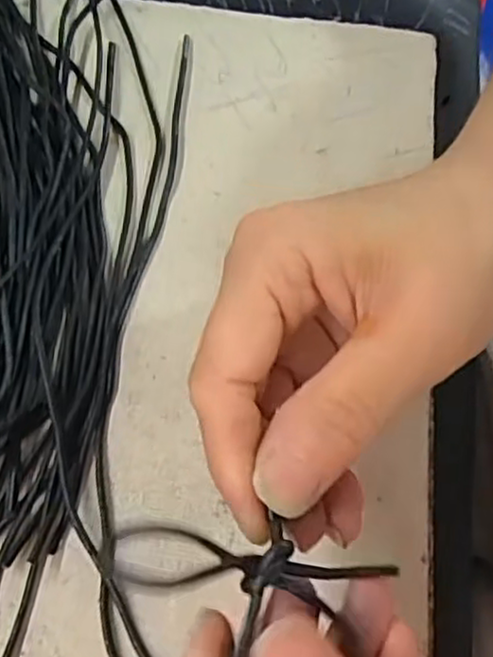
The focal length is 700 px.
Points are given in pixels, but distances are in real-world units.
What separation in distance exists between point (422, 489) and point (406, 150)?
0.481ft

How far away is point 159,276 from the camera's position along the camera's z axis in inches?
10.77

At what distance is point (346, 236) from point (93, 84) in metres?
0.186

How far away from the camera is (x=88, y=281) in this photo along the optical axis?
0.266 meters

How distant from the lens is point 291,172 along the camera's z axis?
0.982 ft

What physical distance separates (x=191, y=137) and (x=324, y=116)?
0.196 feet

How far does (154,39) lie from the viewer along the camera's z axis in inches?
12.69

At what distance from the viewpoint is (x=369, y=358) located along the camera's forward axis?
0.168 m

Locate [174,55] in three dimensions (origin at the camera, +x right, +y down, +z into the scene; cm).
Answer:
(-3.4, -12.5, 31.7)

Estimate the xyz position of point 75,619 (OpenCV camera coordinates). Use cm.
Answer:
(-5.5, 9.3, 22.2)

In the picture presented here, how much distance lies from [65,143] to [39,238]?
5.2cm

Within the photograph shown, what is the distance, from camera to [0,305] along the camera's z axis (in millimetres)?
249

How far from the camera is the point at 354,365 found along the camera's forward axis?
0.168m

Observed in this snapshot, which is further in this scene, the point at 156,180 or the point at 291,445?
the point at 156,180

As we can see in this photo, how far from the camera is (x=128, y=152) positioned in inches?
11.60

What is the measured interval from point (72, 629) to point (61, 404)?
74 millimetres

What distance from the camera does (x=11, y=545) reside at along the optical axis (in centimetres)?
22.5

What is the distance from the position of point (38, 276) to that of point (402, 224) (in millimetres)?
143

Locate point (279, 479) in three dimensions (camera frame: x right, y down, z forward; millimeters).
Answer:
(7, 36, 165)
